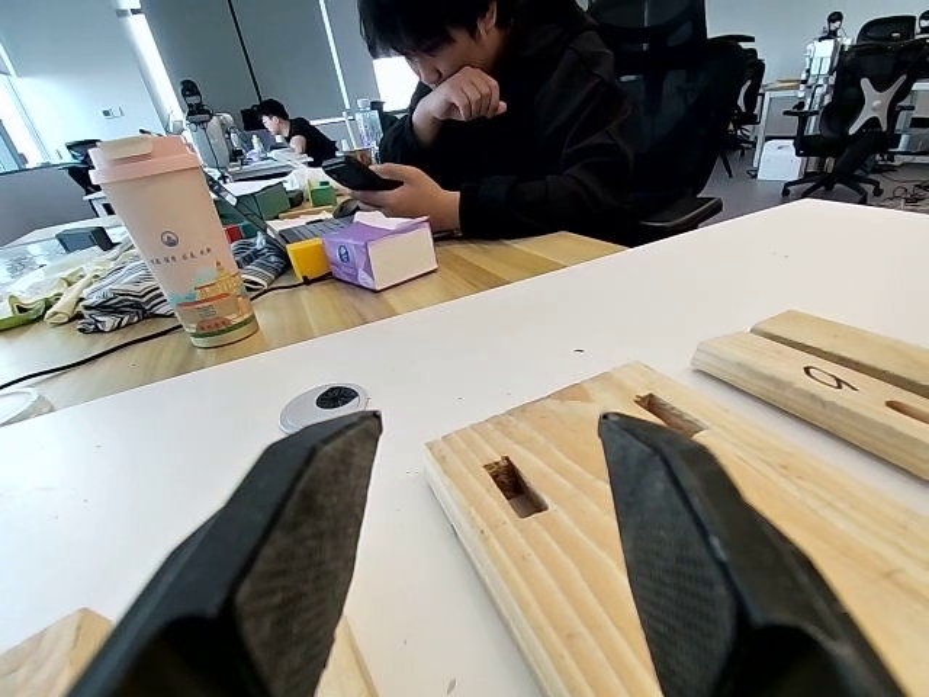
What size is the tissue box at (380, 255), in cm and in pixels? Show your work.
Physical span ≈ 13.8 cm
Endpoints: (329, 258), (435, 253)
Span in pixels = √((435 − 329)² + (258 − 253)²) = 106 px
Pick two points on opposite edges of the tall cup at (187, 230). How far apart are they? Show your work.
Physical span ≈ 7.5 cm
Endpoints: (144, 258), (217, 213)
Span in pixels = √((217 − 144)² + (258 − 213)²) = 86 px
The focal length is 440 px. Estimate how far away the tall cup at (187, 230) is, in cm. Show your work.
Depth = focal length × physical span ÷ span in pixels = 440 × 7.5 ÷ 86 = 38.4 cm
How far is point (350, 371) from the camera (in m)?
0.335
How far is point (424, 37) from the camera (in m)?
0.682
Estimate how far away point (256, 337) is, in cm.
45.8
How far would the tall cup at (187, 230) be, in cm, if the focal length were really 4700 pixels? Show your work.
Depth = focal length × physical span ÷ span in pixels = 4700 × 7.5 ÷ 86 = 409.9 cm
